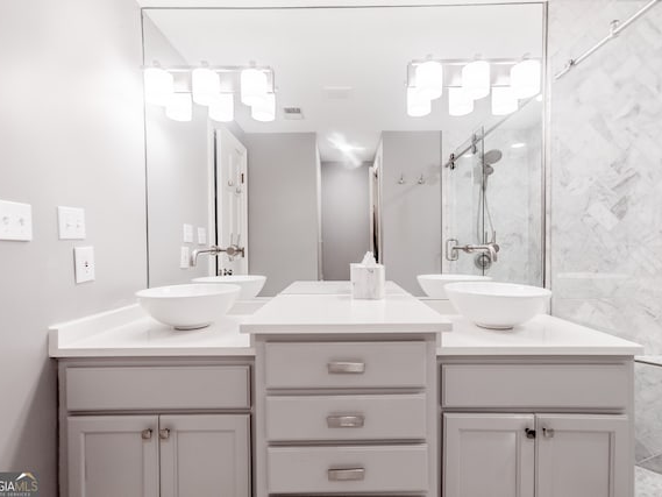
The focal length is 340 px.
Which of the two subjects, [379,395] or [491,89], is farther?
[491,89]

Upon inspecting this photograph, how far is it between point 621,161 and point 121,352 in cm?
242

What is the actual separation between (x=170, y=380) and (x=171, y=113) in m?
1.27

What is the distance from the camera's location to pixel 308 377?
39.8 inches

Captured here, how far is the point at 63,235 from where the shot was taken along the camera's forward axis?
45.0 inches

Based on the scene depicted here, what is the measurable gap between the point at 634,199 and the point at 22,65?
8.75ft

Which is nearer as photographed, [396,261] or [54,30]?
[54,30]

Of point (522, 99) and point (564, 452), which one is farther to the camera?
point (522, 99)

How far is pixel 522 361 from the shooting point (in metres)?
1.07

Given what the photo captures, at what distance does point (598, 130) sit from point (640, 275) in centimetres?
83

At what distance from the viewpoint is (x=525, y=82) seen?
5.24 ft

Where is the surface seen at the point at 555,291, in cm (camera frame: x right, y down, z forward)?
(109, 21, 162)

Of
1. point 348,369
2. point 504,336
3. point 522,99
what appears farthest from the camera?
point 522,99

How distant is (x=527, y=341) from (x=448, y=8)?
1.49 m

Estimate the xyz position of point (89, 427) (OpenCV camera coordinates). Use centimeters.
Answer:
(-78, 58, 110)

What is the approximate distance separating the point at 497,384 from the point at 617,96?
1.71 metres

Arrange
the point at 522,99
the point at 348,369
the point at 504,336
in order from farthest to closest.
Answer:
the point at 522,99 → the point at 504,336 → the point at 348,369

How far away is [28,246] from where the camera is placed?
40.6 inches

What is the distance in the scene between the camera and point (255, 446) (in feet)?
3.65

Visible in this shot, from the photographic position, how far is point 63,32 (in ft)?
3.83

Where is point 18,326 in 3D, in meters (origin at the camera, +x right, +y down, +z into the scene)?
(-0.91, 0.23, 1.00)

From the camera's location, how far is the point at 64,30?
117 cm

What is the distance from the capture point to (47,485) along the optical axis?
1.09m
